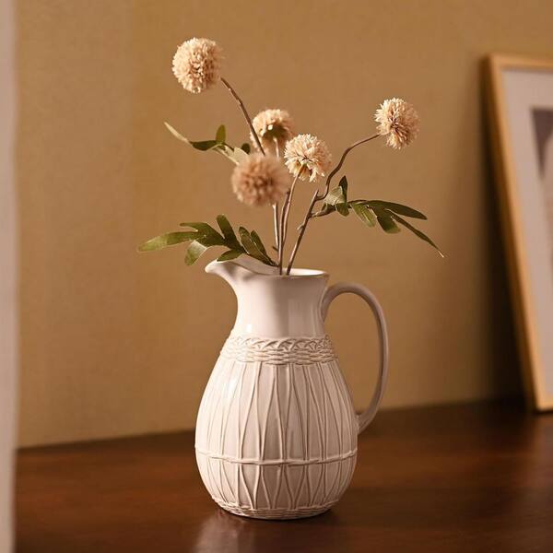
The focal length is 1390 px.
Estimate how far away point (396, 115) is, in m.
1.228
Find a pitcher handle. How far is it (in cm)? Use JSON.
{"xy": [382, 335], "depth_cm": 130.9}
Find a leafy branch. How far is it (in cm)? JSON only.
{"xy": [212, 239], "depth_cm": 123.8}
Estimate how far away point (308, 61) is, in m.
1.672
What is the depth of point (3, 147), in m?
0.902
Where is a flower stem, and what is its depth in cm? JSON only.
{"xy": [323, 197], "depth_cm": 125.5}
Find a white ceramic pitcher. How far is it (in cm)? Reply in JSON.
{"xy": [280, 398], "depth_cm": 121.7}
